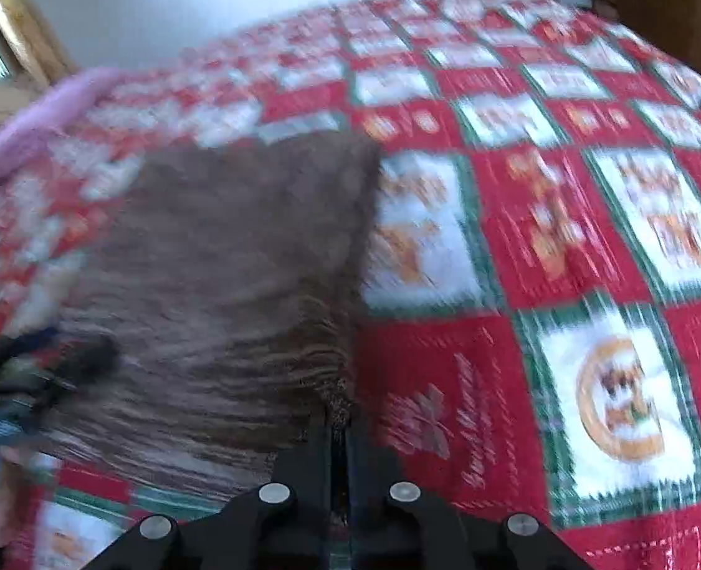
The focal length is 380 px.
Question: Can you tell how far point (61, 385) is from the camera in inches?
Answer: 5.8in

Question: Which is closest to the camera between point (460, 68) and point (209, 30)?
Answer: point (460, 68)

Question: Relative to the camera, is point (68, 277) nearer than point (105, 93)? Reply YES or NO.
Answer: YES

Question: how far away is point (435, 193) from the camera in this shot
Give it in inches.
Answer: 9.4in

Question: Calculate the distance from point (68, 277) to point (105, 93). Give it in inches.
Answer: 44.1in

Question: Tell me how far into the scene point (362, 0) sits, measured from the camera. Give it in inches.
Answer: 36.3in

